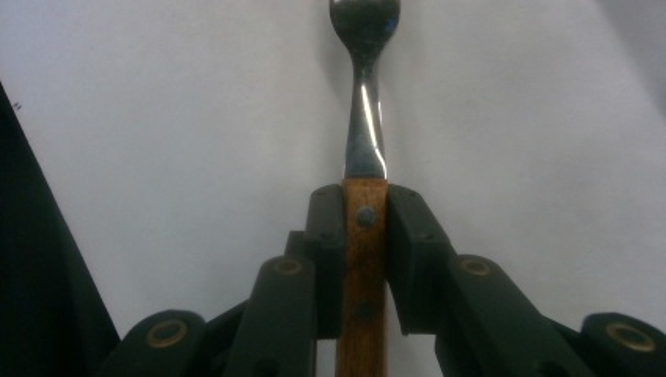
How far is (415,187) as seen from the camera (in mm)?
126

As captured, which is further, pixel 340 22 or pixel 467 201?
pixel 467 201

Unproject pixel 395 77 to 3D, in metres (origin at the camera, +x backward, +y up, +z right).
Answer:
(-0.130, 0.042, 0.024)

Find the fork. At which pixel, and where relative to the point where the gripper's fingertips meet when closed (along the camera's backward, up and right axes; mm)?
(362, 134), offset (22, 21, -1)

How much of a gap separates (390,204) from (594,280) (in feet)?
0.302

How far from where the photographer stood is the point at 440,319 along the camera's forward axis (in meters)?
0.069

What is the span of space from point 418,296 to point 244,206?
0.252ft

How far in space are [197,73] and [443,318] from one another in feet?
0.395

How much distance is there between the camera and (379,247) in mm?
85

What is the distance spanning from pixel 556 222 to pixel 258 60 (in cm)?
12.6

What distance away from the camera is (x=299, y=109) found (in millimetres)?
129

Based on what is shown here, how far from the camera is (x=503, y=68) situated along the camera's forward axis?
0.424 ft

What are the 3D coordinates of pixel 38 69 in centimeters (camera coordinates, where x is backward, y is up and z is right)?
(-13.2, 4.6, -11.5)

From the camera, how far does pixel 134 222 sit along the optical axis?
0.127 meters

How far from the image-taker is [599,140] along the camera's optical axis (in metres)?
0.126

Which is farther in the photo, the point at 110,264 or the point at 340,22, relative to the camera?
the point at 110,264

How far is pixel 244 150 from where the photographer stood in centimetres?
12.8
